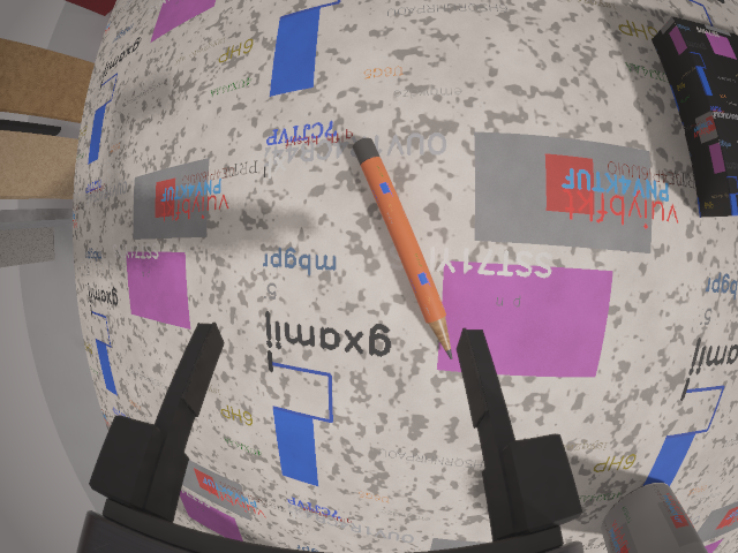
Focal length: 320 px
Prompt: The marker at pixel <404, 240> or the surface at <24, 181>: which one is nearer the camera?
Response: The marker at pixel <404, 240>.

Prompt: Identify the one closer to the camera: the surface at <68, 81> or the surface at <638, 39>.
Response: The surface at <638, 39>.

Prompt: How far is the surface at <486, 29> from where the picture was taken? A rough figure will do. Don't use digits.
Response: Sixteen centimetres.

